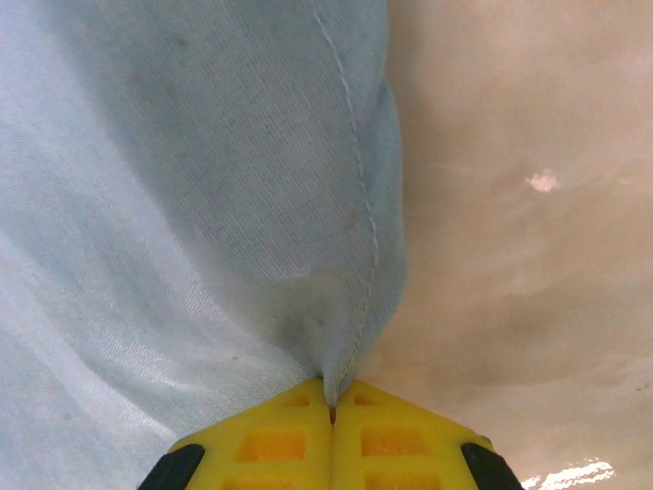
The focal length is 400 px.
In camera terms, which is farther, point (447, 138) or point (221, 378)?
point (221, 378)

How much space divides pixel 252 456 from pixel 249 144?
0.175ft

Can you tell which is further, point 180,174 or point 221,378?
point 221,378

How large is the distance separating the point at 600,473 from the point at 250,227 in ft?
0.340

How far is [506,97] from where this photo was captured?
6.3 centimetres

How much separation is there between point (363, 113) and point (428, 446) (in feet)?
0.181

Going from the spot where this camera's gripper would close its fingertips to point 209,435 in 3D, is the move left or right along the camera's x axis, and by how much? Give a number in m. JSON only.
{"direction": "left", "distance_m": 0.020}

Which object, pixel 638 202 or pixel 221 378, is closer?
pixel 638 202

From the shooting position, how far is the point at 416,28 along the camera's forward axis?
6.0cm

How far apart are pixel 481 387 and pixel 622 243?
41 millimetres

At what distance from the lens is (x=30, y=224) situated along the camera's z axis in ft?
0.273

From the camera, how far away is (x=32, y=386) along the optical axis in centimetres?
10.8

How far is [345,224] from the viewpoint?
7.3cm

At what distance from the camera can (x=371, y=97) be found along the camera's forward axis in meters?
0.065

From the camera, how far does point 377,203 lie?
0.235 feet

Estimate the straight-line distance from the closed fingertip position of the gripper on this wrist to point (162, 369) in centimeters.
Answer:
4.1

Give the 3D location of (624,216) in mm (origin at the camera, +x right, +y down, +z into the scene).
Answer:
(53, -6, 70)

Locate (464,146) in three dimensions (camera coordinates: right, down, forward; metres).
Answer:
(0.023, -0.017, 0.067)

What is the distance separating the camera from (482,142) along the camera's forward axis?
6.7cm

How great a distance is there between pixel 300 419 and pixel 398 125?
0.177 ft

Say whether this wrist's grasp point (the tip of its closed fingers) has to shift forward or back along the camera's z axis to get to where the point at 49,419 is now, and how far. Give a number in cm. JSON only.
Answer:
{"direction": "forward", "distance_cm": 2.0}

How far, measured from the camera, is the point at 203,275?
0.267 feet

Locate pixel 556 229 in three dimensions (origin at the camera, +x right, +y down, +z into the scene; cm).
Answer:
(4.2, -0.4, 7.2)

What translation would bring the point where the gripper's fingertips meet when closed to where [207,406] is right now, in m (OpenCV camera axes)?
(-0.031, 0.004, 0.008)
